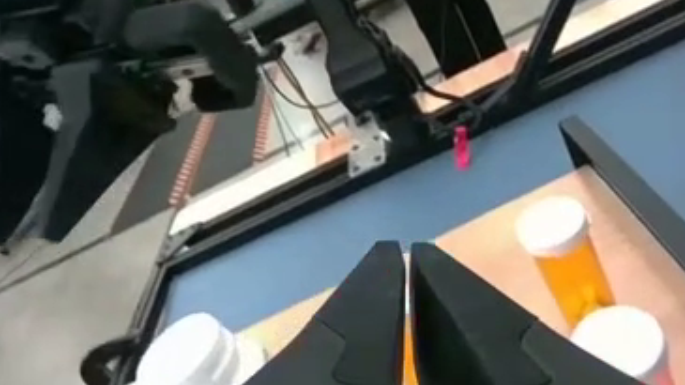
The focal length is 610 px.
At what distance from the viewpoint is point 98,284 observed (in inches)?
119.26

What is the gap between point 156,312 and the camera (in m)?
0.764

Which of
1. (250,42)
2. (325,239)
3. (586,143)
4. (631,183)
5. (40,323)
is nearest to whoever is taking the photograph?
(631,183)

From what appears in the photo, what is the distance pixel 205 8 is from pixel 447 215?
41.5cm

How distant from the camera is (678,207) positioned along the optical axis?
47.8cm

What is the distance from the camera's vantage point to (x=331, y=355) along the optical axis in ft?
0.215

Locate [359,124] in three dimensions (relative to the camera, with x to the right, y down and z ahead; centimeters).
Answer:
(2.3, -9.4, 83.6)

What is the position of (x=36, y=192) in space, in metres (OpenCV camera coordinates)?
(-0.151, 0.000, 0.302)

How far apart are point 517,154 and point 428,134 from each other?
122mm

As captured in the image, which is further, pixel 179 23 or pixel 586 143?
pixel 586 143

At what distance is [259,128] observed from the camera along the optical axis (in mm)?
3517

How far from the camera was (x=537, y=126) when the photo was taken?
2.170 ft

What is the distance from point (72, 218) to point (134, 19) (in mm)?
92

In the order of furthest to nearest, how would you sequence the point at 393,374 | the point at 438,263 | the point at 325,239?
the point at 325,239
the point at 438,263
the point at 393,374

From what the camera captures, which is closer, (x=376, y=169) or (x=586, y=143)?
(x=586, y=143)

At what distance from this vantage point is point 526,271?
30.3cm

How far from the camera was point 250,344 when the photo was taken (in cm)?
27.0

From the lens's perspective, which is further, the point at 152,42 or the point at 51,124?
the point at 51,124

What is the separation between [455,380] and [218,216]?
0.795 meters

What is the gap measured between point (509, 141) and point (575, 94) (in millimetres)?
93

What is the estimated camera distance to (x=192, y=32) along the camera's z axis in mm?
251

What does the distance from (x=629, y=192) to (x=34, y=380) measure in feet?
9.369

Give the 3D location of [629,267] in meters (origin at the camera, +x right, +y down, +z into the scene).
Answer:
(0.129, 0.034, 0.273)
